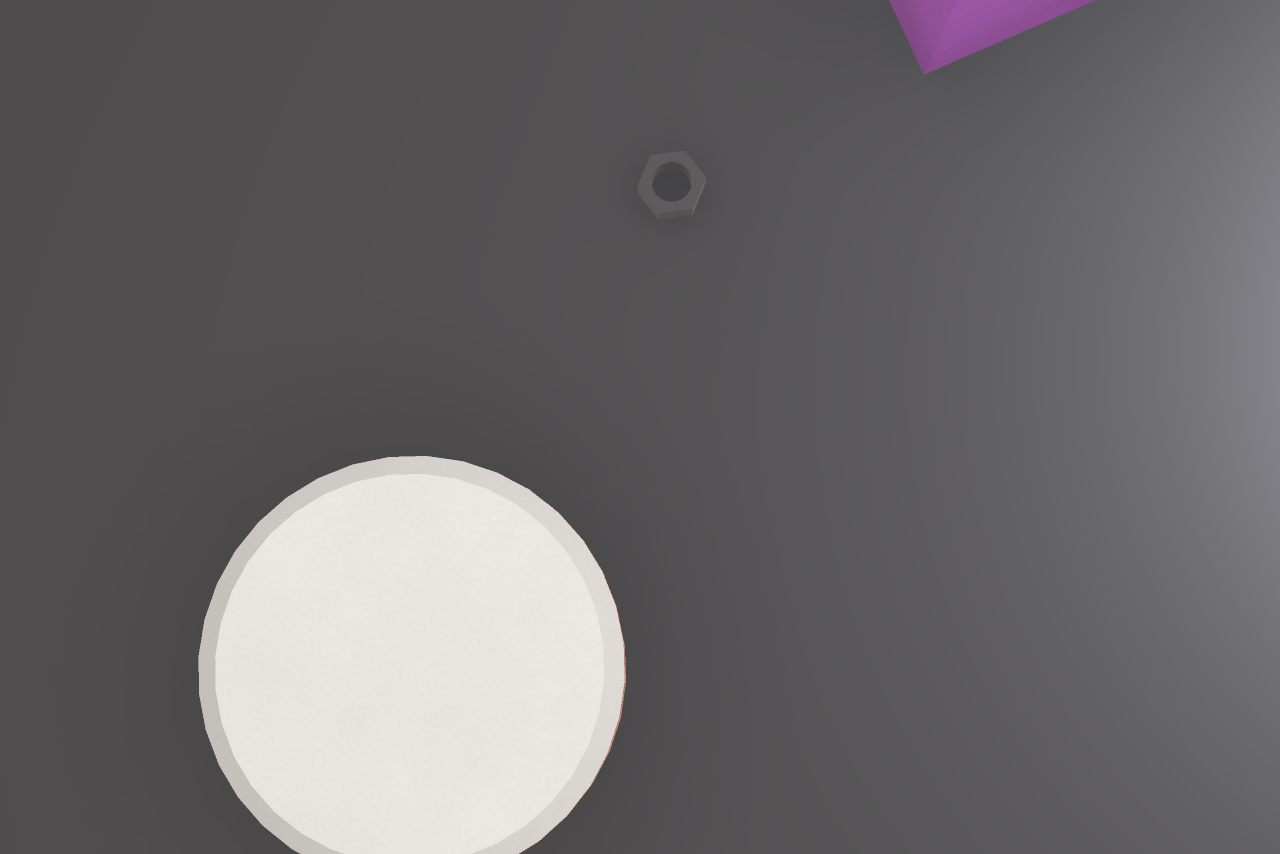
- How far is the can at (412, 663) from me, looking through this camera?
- I'd say 0.483 metres.
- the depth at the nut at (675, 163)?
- 0.525 metres or so.
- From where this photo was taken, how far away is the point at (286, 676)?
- 0.483 metres or so.
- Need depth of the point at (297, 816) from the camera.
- Approximately 0.480 metres.
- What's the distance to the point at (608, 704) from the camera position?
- Depth: 0.484 metres.
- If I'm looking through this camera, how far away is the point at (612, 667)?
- It's about 0.485 metres away.
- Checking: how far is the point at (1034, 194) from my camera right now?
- Maybe 0.530 metres.
